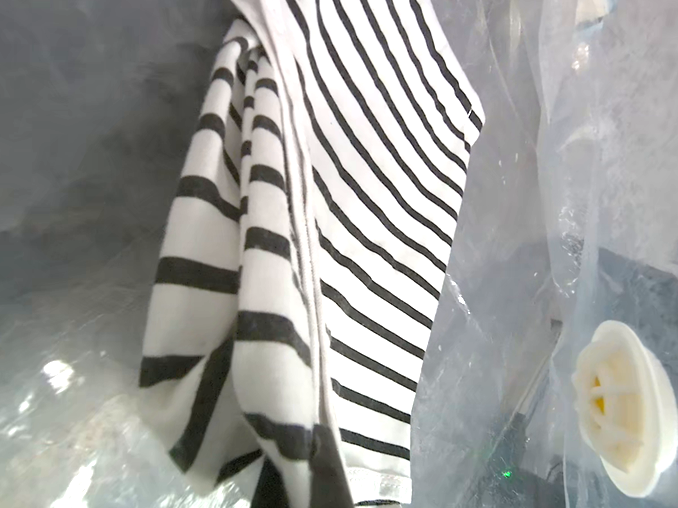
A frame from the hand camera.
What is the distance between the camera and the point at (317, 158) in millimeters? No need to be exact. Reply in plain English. About 158 mm from the camera.
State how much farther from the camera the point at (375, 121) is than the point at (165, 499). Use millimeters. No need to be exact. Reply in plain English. 46 mm farther.
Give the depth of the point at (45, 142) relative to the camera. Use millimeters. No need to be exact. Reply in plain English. 100 mm or so.
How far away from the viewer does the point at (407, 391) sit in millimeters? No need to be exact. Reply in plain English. Roughly 218 mm.
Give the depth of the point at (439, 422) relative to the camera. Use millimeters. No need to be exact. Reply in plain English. The point at (439, 422) sits about 332 mm away.
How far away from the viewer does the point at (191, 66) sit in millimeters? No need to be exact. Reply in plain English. About 130 mm from the camera.
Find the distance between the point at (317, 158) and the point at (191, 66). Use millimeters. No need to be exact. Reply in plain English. Just about 58 mm.
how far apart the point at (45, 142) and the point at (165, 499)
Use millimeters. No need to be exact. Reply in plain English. The distance is about 130 mm.
